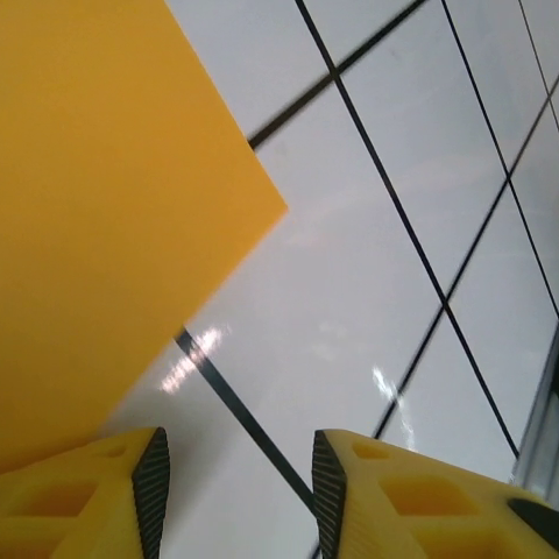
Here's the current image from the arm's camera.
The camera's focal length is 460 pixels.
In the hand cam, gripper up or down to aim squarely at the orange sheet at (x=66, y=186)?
Judging by the wrist camera, the tool tip reaches alignment with the orange sheet by moving up.
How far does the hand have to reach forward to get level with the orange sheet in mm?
Looking down the gripper's axis, the fingertips are behind the orange sheet by 23 mm.
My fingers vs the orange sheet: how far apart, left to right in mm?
Lining my fingers up with the orange sheet takes a sideways move of 35 mm left.
